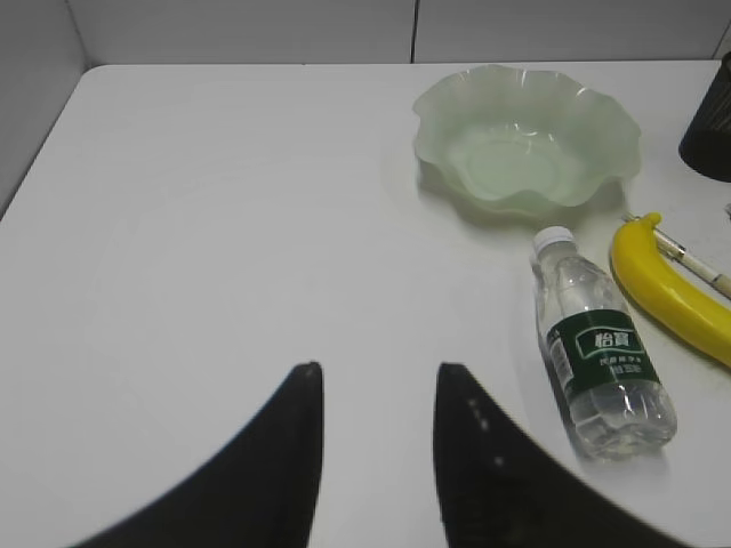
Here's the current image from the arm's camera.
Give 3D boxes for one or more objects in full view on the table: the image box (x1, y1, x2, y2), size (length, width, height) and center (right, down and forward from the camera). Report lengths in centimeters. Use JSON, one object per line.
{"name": "clear plastic water bottle", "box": [533, 227, 676, 459], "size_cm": [17.2, 5.5, 5.4], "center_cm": [14.7, 3.9, 39.6]}

